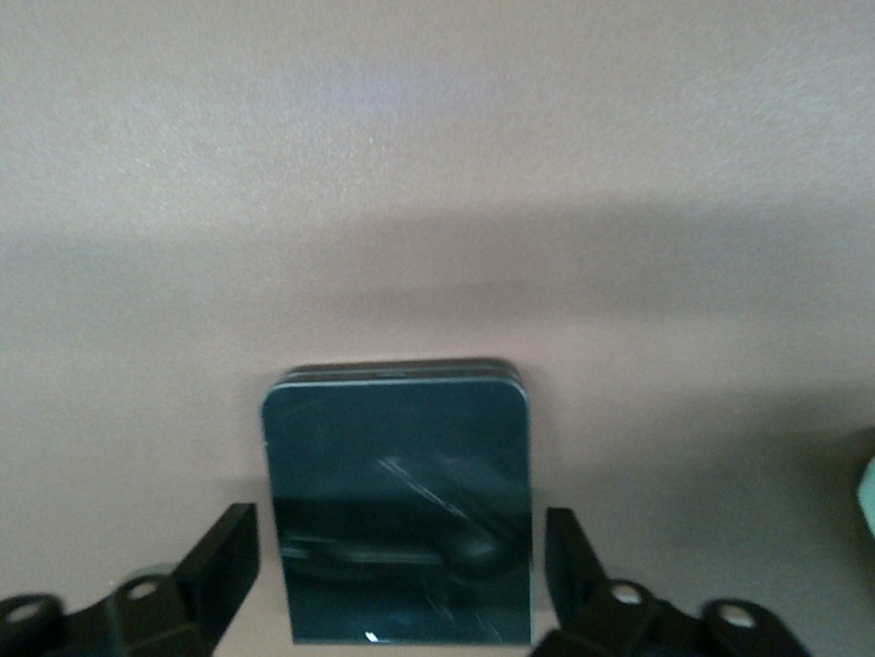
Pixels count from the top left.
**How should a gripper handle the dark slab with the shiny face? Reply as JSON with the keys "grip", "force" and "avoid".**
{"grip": "by its two opposite side edges", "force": "gentle but firm", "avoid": "pressing on or scratching the shiny face"}

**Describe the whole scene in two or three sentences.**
A dark, glossy, phone-like object with rounded corners lies on a plain beige-grey surface, between two black gripper fingers. Soft shadows and reflections cross the surface, and a bit of something pale teal shows at the right edge.

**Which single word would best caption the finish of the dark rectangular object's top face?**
Glossy

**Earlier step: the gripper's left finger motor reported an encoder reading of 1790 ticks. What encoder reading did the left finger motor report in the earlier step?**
1790 ticks

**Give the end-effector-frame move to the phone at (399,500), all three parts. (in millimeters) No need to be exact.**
To get to the phone at (399,500): 0 millimetres left, 16 millimetres up and 19 millimetres back.

